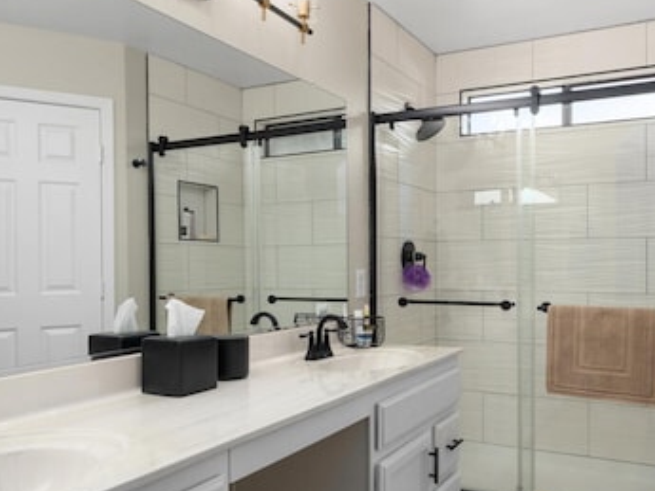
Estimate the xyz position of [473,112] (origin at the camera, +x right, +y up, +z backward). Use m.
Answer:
(0.70, 0.62, -2.78)

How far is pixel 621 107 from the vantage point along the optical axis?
2.78m

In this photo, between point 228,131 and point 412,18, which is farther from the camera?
point 412,18

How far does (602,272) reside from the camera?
8.64 feet

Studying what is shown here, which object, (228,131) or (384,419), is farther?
(228,131)

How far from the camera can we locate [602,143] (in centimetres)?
273

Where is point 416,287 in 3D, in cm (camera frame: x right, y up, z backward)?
(48, -23, -312)

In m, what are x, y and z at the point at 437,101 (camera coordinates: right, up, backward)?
(0.69, 0.88, -3.64)

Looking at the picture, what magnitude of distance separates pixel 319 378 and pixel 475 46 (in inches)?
96.2

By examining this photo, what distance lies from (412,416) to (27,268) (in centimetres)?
120

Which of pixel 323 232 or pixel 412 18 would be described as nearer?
pixel 323 232

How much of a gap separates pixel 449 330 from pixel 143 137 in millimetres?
1914

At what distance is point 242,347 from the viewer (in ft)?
6.01

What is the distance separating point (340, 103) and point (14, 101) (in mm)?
1512

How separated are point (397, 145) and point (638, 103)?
1.20 meters

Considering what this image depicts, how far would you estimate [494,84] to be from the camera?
11.3 ft

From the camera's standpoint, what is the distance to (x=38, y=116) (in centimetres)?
151

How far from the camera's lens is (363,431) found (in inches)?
68.6

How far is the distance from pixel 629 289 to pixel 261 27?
1906 millimetres

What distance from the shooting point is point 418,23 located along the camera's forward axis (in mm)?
3206

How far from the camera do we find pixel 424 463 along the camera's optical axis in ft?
6.62

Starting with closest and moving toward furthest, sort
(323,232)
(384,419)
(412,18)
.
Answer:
(384,419), (323,232), (412,18)

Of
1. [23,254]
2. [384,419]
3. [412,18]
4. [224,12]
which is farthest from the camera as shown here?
[412,18]
